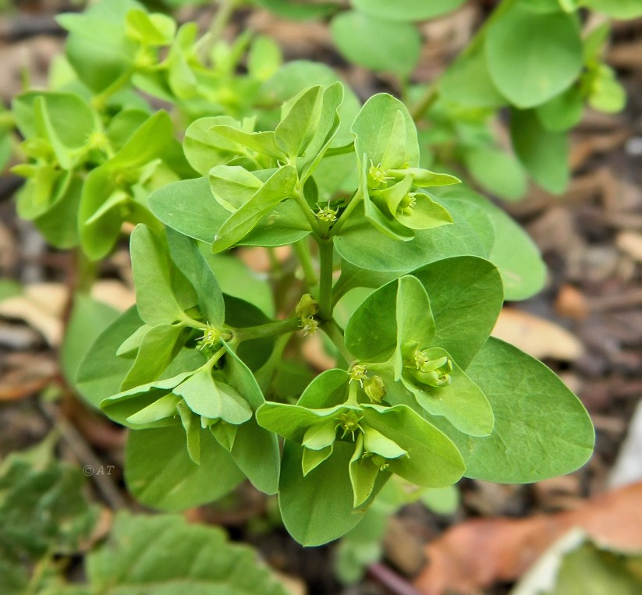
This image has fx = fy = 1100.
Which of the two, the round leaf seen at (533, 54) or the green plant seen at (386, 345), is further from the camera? The round leaf
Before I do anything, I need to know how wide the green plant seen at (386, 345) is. 1.9 in
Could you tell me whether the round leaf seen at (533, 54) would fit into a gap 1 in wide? Yep
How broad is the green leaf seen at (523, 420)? 0.6 in
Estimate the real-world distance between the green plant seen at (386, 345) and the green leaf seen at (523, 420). 0.7 in
